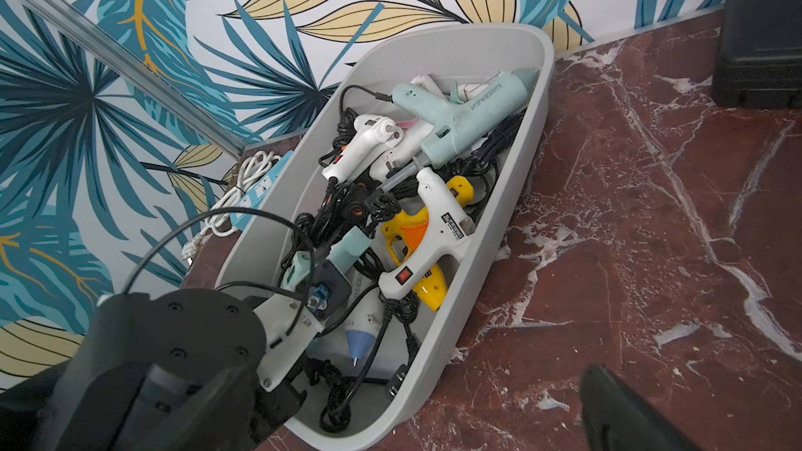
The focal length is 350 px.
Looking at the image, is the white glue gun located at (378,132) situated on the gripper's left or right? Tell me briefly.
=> Left, judging by the image.
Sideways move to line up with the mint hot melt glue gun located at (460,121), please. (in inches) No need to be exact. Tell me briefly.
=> 2 in right, more or less.
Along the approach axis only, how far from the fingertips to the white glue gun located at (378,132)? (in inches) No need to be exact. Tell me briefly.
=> Roughly 15 in ahead of the tips.
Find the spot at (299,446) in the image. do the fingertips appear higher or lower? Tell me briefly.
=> The fingertips are higher in the image.
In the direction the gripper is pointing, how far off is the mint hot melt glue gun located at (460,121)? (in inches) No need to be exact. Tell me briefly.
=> 13 in ahead.
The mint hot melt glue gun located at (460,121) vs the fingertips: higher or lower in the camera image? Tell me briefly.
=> The mint hot melt glue gun located at (460,121) is higher in the camera image.
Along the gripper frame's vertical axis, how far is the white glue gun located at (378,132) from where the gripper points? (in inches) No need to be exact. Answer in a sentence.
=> Move 2 in down.
